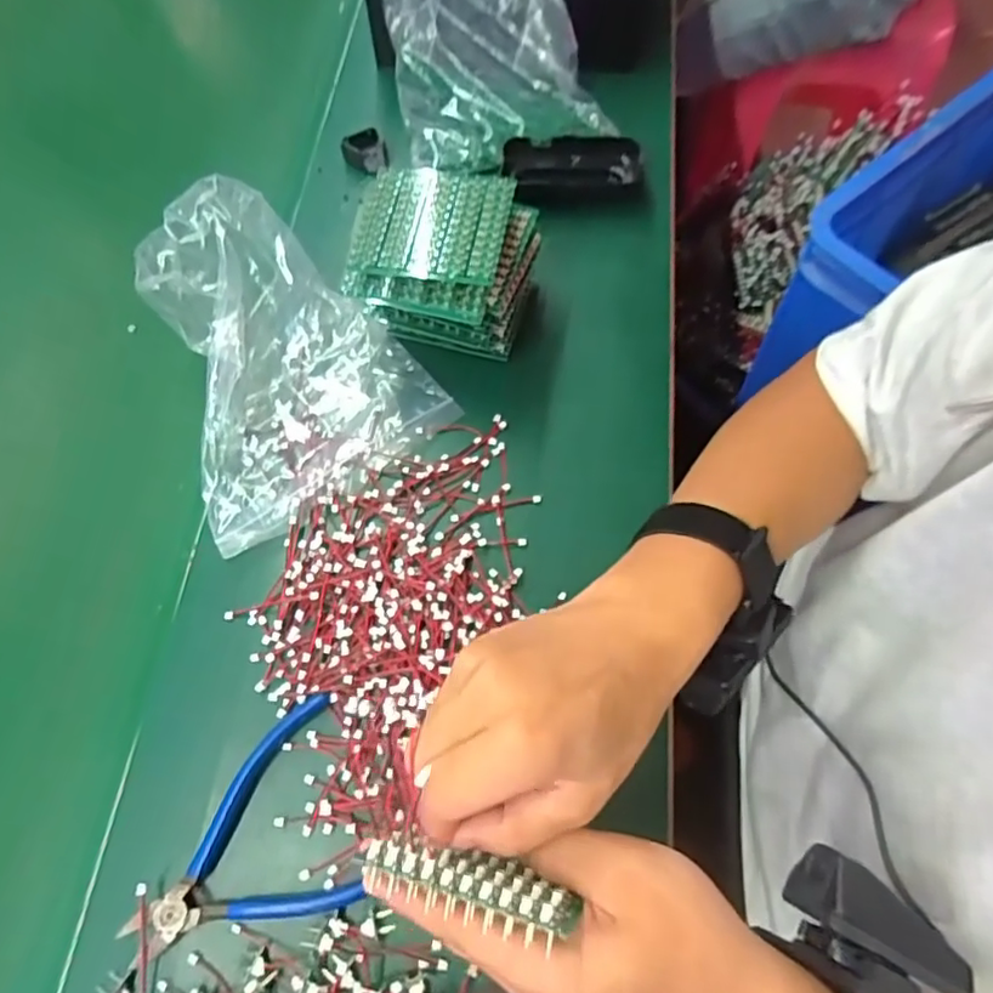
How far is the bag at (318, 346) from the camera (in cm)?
43.9
